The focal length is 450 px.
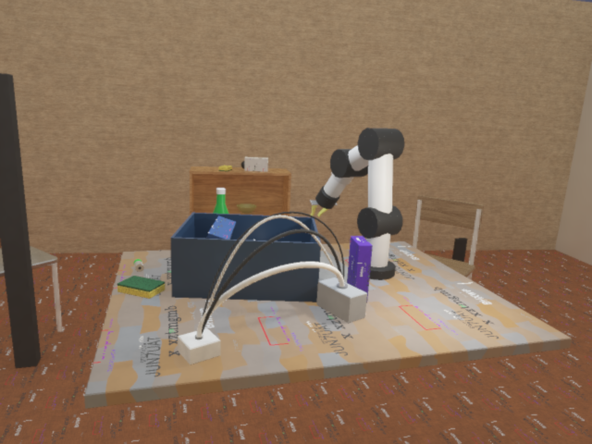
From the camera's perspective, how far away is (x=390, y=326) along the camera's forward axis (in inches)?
44.49

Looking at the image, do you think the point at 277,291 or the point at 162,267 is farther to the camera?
the point at 162,267

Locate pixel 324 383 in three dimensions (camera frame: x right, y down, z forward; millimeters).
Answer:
(146, 835, 2340)

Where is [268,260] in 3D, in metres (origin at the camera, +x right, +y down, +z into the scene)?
(-0.074, 0.103, 1.218)

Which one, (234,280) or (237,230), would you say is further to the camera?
(237,230)

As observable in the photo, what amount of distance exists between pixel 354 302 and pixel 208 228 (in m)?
0.595

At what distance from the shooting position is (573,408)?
2.237m

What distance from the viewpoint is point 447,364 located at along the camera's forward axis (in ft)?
8.435

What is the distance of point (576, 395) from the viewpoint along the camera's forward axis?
234.4cm

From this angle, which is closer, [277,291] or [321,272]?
[277,291]

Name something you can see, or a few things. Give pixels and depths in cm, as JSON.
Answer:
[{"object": "box", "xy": [359, 264], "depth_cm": 123.2}, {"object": "sponge", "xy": [141, 287], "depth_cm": 123.1}]

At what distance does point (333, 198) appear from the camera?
1.664 meters

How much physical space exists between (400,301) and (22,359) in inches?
80.93

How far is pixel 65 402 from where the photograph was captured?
2.093 m

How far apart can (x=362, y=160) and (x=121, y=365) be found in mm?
942

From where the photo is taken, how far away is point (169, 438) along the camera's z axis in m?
1.901

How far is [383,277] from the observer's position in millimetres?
1438

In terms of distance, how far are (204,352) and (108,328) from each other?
275mm
